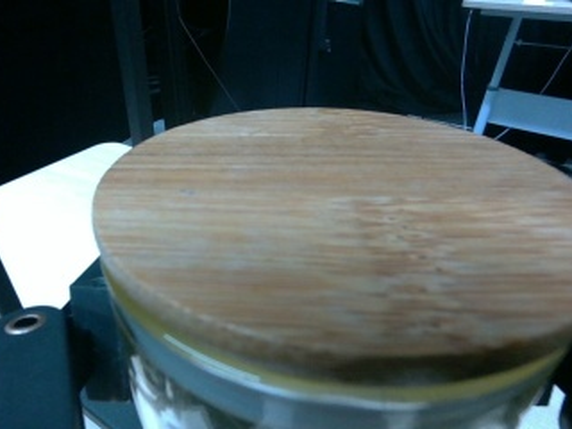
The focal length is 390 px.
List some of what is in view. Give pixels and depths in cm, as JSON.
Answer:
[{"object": "lid", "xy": [353, 233], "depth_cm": 6.6}]

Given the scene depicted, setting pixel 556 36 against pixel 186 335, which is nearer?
pixel 186 335

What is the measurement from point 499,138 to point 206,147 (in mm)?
1999

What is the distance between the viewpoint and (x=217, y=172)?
0.267ft

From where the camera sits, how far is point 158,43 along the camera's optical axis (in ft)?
4.54

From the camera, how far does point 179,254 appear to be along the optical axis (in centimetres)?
5.9

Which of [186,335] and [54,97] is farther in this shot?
[54,97]

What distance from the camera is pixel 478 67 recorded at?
1.69 meters

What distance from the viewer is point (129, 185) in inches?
2.97

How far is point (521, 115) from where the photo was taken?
1607mm

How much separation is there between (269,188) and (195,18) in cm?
155.4

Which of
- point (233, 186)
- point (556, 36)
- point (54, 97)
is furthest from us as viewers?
point (556, 36)

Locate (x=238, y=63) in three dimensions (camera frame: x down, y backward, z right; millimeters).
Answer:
(-600, -1533, -189)

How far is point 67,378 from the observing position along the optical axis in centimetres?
5.9

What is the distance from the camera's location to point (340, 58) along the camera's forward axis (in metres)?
1.56

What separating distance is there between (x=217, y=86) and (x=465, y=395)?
64.81 inches

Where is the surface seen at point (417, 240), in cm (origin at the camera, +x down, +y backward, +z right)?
(0.4, -6.6, 2.2)

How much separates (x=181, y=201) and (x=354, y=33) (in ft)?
5.41
